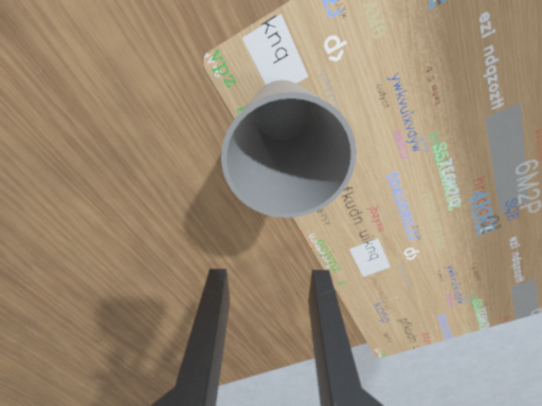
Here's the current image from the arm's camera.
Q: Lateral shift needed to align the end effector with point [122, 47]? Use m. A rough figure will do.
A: Roughly 0.12 m left.
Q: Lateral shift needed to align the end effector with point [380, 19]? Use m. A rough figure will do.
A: Roughly 0.08 m right.
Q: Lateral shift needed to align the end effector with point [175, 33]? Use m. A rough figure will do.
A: Roughly 0.07 m left.
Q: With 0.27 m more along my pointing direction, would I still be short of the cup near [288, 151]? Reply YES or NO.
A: NO
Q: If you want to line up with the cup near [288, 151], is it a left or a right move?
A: I'd say right.
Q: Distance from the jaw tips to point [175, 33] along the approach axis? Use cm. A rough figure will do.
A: Close to 19 cm.
